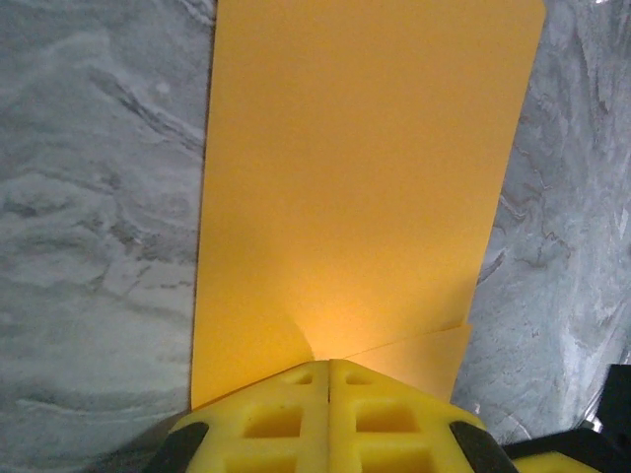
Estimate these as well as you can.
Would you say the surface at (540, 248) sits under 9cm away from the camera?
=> no
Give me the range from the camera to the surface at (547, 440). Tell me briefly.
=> 11.4cm or so.
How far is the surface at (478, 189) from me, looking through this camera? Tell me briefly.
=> About 12.4cm from the camera.
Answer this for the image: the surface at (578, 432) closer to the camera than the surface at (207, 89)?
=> no
